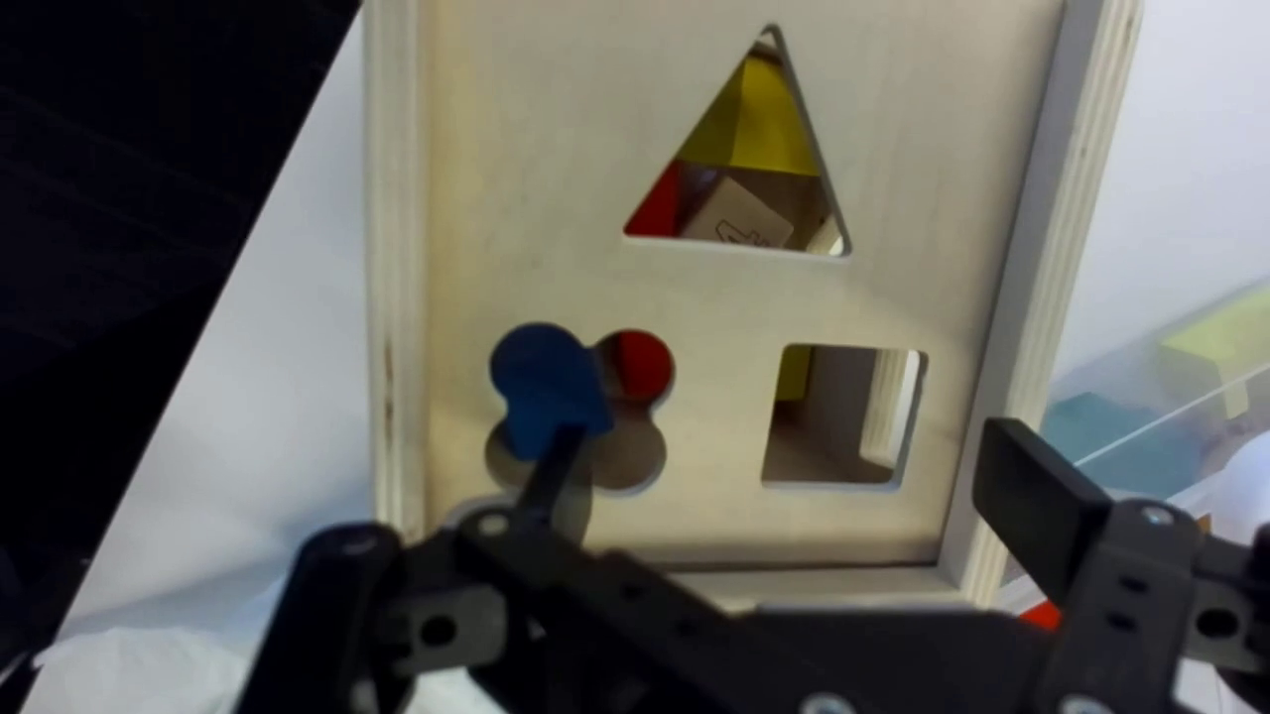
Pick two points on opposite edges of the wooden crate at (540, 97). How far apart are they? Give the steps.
True size ≈ 14.2 cm
Opposite edges: (370, 303), (1066, 303)
Apparent size = 1066 - 370 = 696 px
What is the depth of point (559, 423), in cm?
15.2
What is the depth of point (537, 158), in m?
0.14
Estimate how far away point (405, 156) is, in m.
0.12
